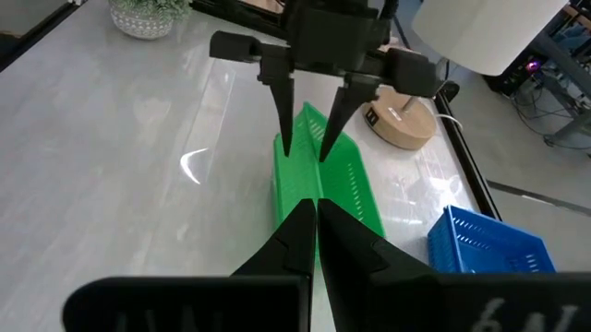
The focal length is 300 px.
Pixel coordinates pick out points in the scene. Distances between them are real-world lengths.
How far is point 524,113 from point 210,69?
12.249ft

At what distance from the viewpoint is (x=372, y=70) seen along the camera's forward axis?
24.0cm

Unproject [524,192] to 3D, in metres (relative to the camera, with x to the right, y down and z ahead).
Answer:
(1.732, 0.201, 2.254)

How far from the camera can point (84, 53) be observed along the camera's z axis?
419 millimetres

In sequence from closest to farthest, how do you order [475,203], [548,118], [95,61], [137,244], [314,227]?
1. [314,227]
2. [137,244]
3. [95,61]
4. [475,203]
5. [548,118]

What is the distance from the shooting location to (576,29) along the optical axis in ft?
10.11

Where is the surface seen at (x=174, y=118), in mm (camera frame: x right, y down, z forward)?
(-160, -63, 404)

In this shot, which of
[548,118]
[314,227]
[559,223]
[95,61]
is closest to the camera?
[314,227]

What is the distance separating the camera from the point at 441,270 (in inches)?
14.31

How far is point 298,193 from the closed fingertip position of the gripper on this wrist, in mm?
175

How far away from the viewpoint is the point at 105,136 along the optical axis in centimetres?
35.2

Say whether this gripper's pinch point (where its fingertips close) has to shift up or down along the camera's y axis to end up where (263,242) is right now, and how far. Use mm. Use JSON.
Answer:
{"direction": "down", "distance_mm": 67}

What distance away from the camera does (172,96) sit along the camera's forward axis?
0.43 metres

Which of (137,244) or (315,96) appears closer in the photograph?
(137,244)

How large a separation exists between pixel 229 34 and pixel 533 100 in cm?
413.8

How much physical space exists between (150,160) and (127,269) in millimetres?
129

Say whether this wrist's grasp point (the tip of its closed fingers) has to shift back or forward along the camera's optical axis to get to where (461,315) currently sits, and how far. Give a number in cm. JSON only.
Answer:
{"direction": "back", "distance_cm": 7.2}

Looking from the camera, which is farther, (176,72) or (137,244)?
(176,72)

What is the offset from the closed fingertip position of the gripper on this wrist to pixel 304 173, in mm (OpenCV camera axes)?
(-1, -11, 182)

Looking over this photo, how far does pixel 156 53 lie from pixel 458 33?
0.44 metres

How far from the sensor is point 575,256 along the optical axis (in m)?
1.99

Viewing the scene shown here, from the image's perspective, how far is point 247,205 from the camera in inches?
14.25

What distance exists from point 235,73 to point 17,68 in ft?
0.92

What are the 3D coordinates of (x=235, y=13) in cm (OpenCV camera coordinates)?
(-11.7, -30.6, 60.4)

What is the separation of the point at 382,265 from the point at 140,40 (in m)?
0.54

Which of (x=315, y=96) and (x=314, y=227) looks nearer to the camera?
(x=314, y=227)

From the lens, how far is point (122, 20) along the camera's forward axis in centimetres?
45.6
